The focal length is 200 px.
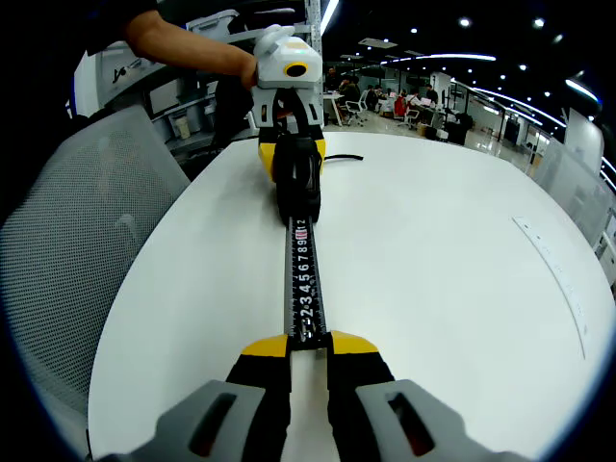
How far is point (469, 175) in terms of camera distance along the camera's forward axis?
13.67 inches

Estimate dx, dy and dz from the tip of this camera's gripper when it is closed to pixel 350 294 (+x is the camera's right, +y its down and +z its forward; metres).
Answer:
(0.027, -0.018, 0.030)

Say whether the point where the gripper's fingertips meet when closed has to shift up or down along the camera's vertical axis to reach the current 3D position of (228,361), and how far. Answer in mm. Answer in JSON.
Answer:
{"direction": "down", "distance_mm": 23}

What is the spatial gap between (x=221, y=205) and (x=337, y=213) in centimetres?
15.7

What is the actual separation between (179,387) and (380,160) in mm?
449

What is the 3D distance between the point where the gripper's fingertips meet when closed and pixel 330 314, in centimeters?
2.1

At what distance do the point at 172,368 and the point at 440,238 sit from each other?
287mm

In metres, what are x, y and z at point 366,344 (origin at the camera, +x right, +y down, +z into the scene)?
(0.027, 0.052, 0.088)

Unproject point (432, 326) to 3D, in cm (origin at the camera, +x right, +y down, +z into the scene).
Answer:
(9.4, 6.8, 12.7)

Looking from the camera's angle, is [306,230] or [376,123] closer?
[306,230]

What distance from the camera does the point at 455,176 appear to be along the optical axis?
33.5 cm

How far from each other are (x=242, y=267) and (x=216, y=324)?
6.0 cm

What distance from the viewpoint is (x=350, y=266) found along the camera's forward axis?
177 millimetres

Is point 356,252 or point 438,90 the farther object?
point 438,90

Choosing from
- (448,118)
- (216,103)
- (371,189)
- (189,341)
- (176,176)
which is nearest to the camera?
(189,341)

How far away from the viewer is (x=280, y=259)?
0.607 ft

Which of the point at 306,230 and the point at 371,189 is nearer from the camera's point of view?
the point at 306,230

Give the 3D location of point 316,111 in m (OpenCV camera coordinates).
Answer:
(0.006, -0.171, 0.235)

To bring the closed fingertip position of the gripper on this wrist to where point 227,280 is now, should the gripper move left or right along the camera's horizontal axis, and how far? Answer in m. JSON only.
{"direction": "left", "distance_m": 0.078}

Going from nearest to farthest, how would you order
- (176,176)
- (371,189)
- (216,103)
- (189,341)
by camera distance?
(189,341)
(371,189)
(176,176)
(216,103)

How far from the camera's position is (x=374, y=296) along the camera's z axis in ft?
0.500

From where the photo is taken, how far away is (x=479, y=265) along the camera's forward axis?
6.54 inches

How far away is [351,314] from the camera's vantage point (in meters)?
0.143

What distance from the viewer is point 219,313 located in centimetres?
14.3

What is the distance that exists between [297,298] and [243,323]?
0.155 feet

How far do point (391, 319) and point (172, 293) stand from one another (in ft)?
0.627

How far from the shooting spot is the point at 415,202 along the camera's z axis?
254 mm
